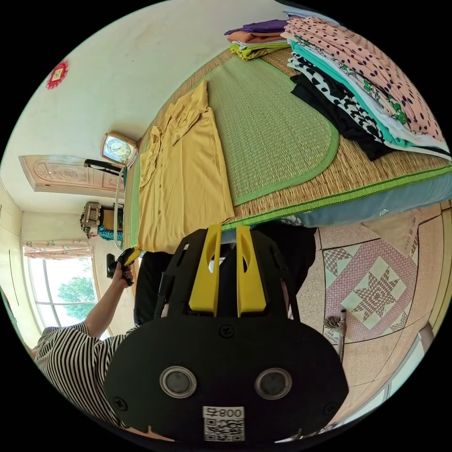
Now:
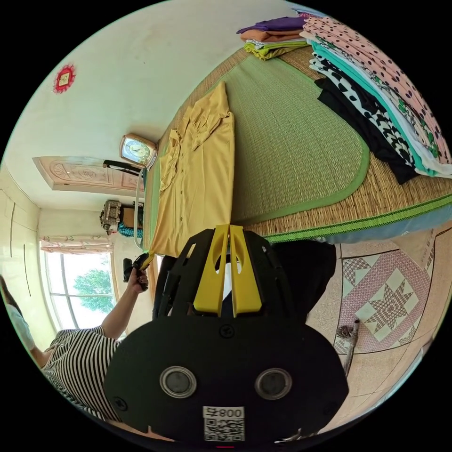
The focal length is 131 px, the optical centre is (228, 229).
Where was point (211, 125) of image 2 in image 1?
[191, 120]
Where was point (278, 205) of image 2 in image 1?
[251, 189]
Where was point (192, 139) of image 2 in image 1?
[172, 134]
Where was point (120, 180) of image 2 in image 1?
[100, 181]
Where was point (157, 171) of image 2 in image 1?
[138, 169]
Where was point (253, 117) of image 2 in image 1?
[230, 112]
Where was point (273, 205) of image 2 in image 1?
[246, 189]
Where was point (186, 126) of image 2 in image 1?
[167, 123]
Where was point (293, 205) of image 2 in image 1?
[265, 187]
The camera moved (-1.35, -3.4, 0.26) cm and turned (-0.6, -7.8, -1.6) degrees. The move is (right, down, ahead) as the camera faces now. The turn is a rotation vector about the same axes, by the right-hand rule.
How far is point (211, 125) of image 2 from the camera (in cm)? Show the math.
Same point in image 1: (191, 120)
Lens distortion: too large to triangulate
Depth by eye ≈ 36.7 cm
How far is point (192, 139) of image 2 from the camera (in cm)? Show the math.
Same point in image 1: (172, 134)
Lens distortion: too large to triangulate
Depth by eye ≈ 46.6 cm
